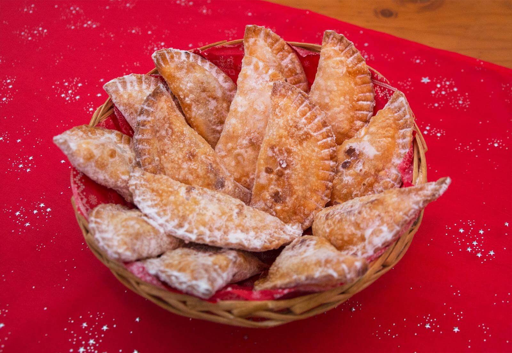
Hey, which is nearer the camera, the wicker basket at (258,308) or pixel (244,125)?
The wicker basket at (258,308).
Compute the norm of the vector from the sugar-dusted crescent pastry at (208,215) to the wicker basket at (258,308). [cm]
Approximately 8.2 centimetres.
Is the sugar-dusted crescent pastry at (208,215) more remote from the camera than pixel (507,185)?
No.
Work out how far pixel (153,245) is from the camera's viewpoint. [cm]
Approximately 44.0 centimetres.
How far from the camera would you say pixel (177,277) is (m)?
Approximately 0.407 metres.
